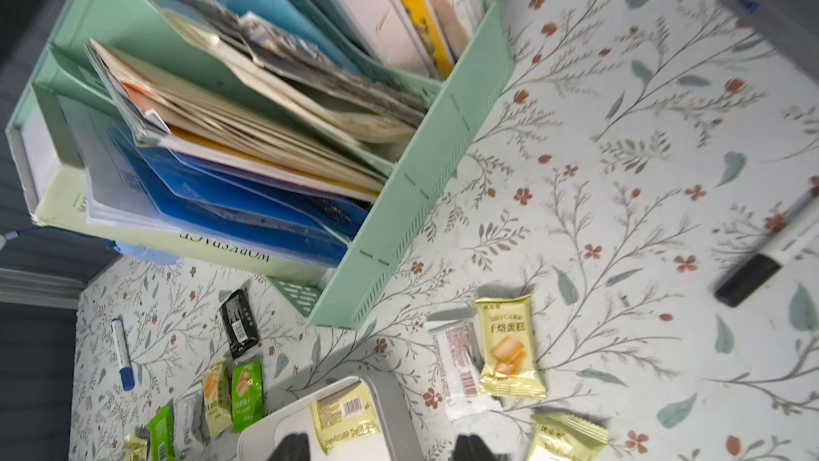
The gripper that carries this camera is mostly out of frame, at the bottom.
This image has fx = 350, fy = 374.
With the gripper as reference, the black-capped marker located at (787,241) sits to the right.
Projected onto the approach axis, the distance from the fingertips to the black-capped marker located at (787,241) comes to 153 millimetres.
